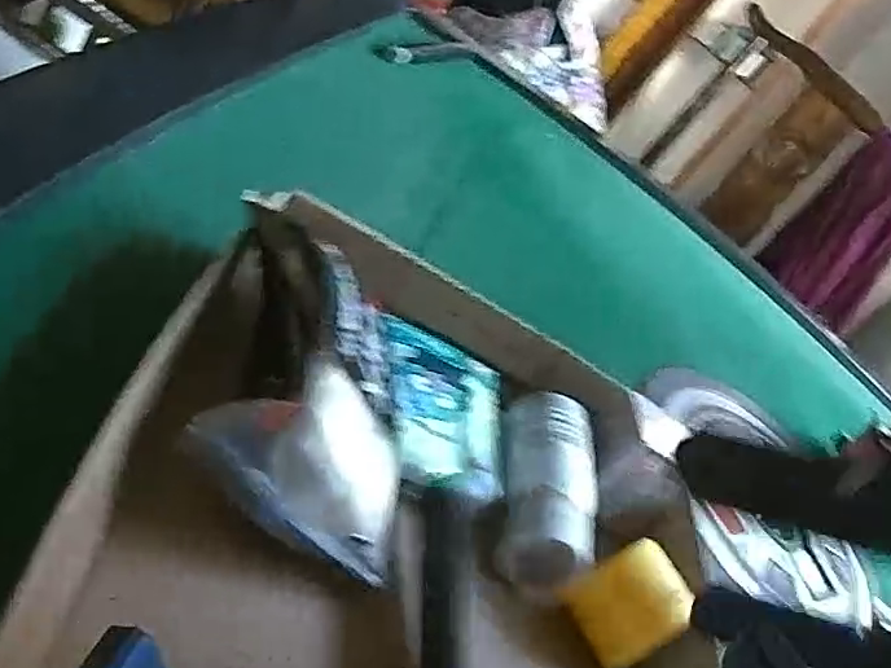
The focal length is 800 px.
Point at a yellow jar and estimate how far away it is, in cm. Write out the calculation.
Position in the image: (627, 609)
Endpoints: (583, 637), (681, 573)
Apparent size = sqrt((681 - 583)^2 + (637 - 573)^2) = 117 px
True size ≈ 4.1 cm
Depth = focal length * true size / apparent size = 800 * 4.1 / 117 = 28.0 cm
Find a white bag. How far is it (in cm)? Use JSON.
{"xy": [319, 473], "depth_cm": 21.1}
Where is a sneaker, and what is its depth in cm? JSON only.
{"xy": [707, 408], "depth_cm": 48.5}
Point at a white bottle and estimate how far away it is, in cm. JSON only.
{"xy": [549, 492], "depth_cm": 27.6}
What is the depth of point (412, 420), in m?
0.27
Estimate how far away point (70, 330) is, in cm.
23.7
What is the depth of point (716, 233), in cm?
78.2
